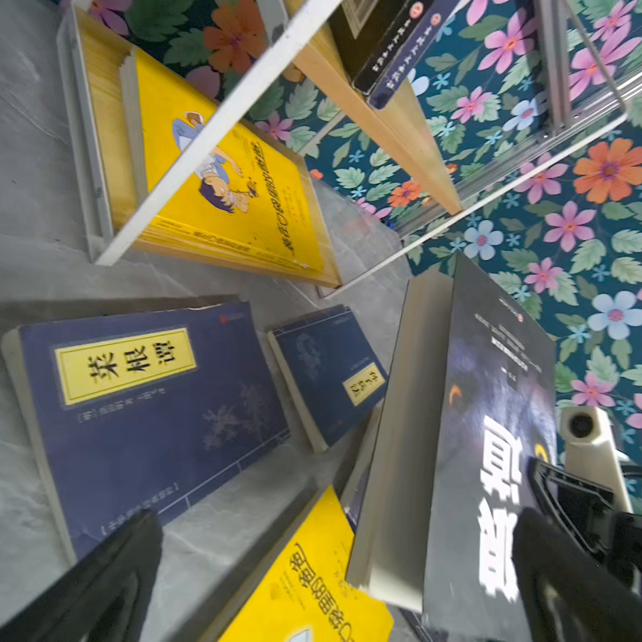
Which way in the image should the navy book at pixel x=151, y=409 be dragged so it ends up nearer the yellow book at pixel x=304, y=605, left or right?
Right.

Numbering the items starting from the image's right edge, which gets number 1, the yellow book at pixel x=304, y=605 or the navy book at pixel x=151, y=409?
The yellow book.

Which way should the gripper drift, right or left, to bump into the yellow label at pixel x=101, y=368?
Left.

